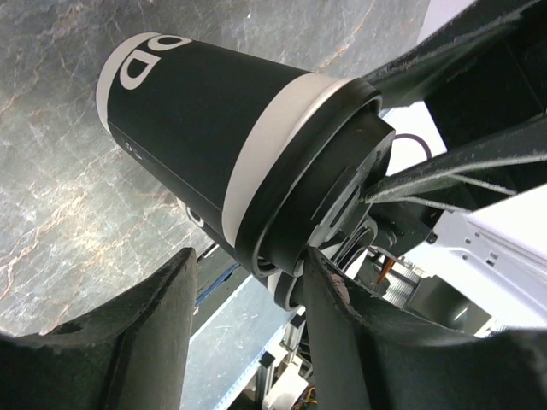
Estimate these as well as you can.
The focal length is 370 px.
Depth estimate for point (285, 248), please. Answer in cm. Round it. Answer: 13 cm.
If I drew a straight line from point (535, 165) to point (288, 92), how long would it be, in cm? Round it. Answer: 13 cm.
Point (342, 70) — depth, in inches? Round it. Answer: 16 in.
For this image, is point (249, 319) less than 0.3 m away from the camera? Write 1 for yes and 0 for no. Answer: 0
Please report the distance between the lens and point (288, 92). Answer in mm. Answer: 119 mm.
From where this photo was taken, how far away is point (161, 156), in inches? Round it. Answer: 6 in.
